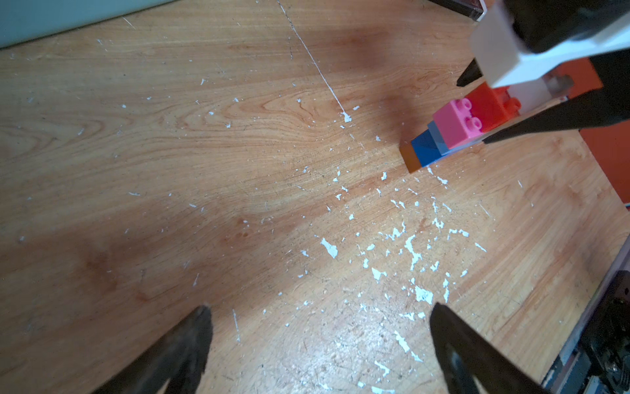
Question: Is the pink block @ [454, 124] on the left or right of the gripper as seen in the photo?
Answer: right

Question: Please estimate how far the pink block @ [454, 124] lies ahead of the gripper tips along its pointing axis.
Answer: 12.3cm

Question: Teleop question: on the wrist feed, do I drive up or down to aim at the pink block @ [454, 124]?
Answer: up

